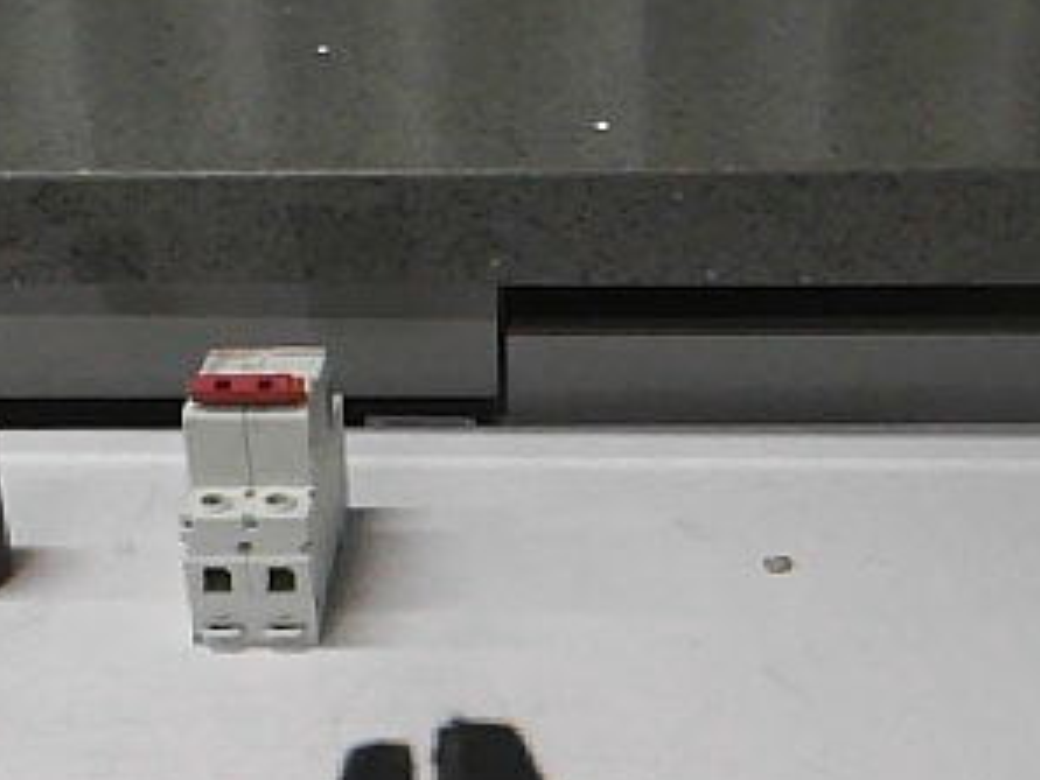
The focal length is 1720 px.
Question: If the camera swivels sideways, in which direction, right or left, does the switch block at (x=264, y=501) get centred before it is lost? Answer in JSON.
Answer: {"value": "left"}

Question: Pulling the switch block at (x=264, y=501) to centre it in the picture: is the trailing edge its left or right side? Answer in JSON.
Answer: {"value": "left"}

